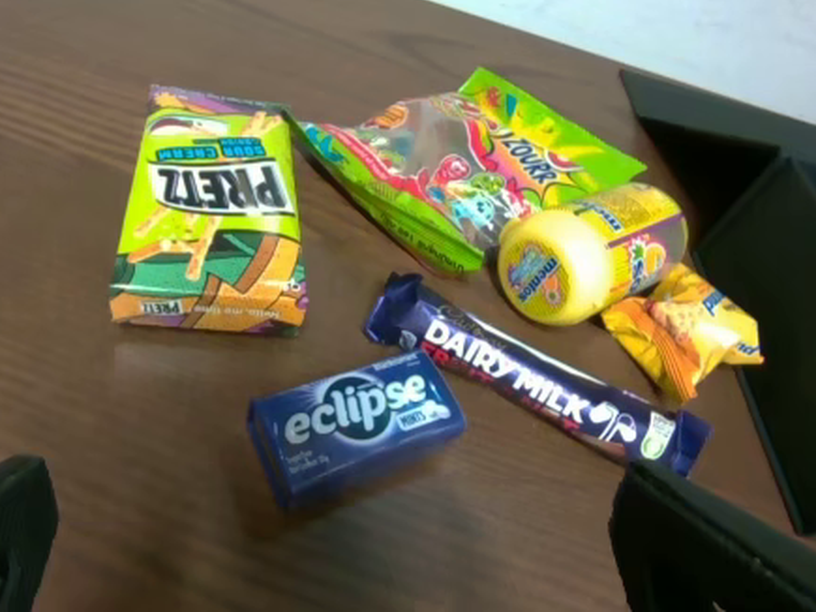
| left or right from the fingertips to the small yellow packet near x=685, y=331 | right |
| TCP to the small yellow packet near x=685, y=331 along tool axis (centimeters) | 16.6 |
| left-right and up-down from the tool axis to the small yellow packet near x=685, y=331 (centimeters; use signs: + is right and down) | [16.3, 7.2] |
